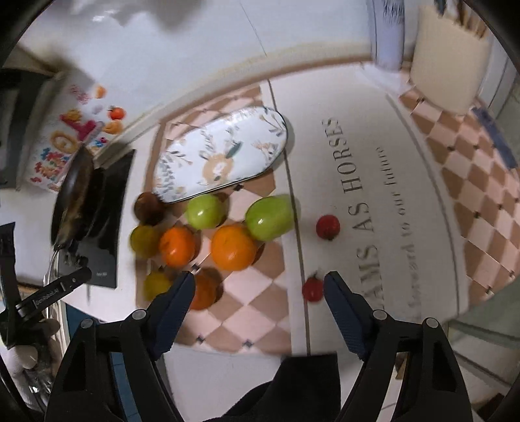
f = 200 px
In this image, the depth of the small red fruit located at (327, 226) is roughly 230 mm.
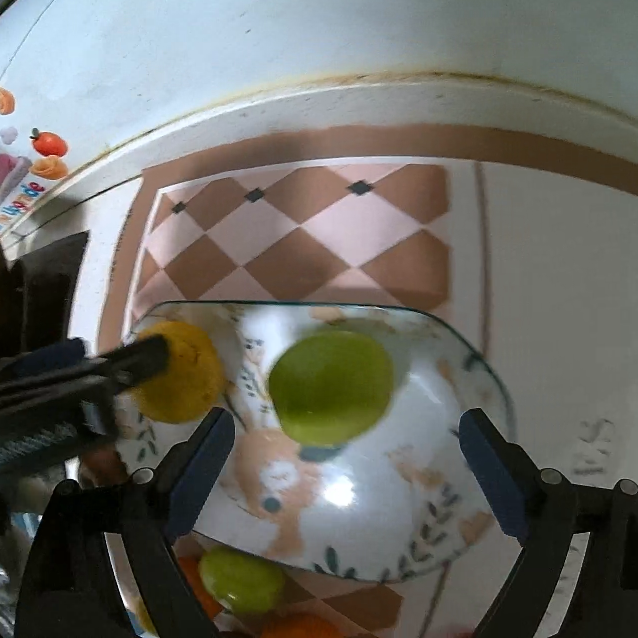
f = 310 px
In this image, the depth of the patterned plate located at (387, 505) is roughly 154 mm.
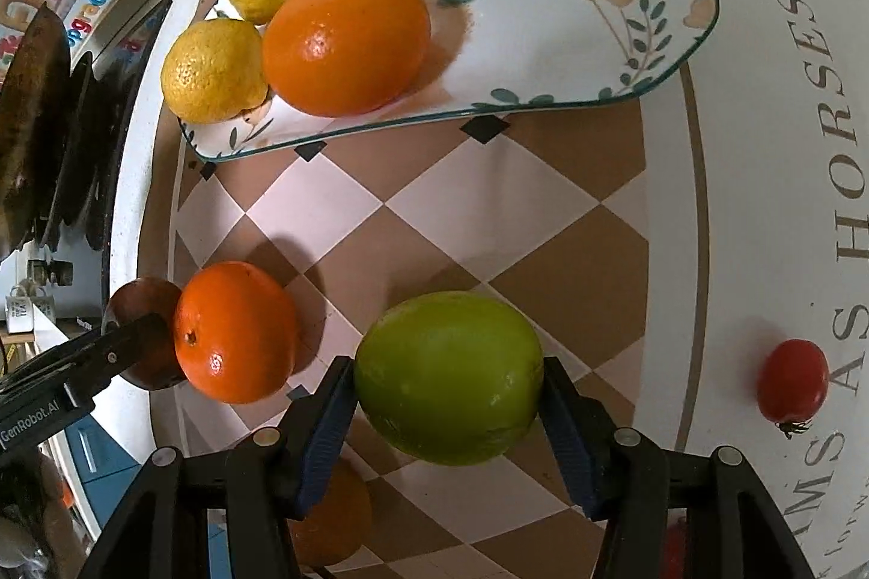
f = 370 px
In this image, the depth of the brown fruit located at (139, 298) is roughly 131 mm.
